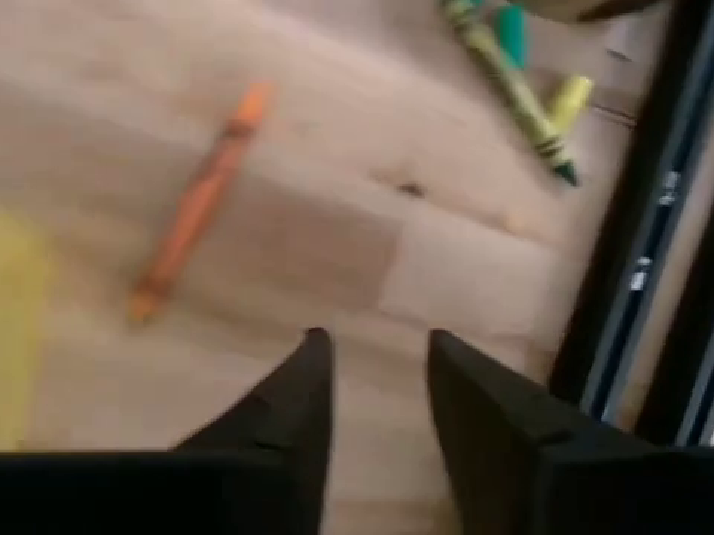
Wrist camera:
Placing a thin print of this photo face up on a lightbox and looking down, which side would the orange crayon at <198, 208> appear on: left or right?
=> Left
Which direction should the yellow-green crayon at <510, 75> be nudged, right or left, to bring it sideways toward the orange crayon at <198, 208> in the picture?
=> Left
If your eyes travel down the frame, which of the orange crayon at <198, 208> or the yellow-green crayon at <510, 75> is the final one they meet?
=> The orange crayon
Tearing strips off a print of this image starting at its bottom, which of the yellow-green crayon at <510, 75> or the orange crayon at <198, 208> is torn away first?
=> The orange crayon
If a plan requires the yellow-green crayon at <510, 75> to be right of the gripper in the camera view, is that requirement met?
=> Yes
